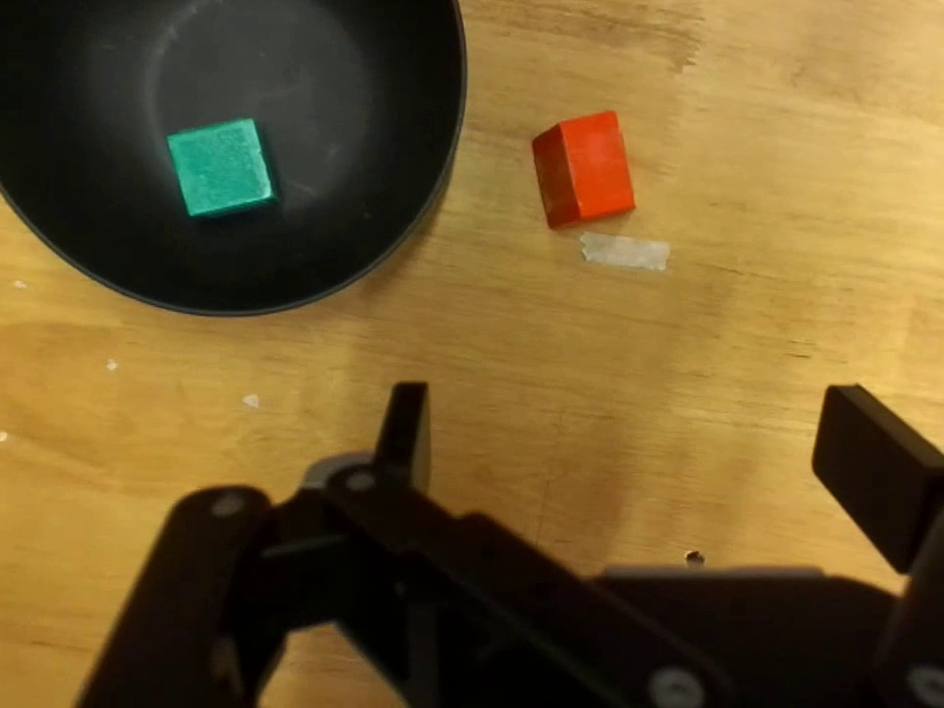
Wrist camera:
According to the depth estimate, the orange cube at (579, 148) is 12.0 inches from the camera.
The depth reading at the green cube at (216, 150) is 11.7 inches.
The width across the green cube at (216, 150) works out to 1.4 inches.
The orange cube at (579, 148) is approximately 1.6 inches in width.
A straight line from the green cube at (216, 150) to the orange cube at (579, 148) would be 5.9 inches long.
